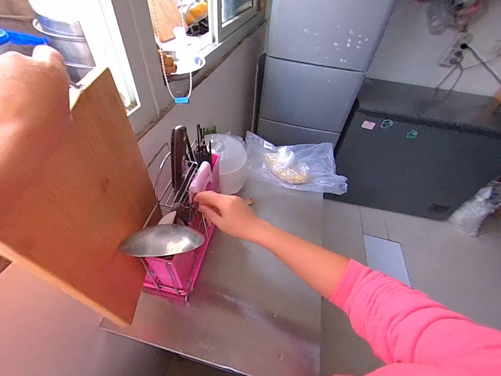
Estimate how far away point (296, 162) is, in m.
0.86
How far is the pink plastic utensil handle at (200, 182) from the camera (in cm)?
47.2
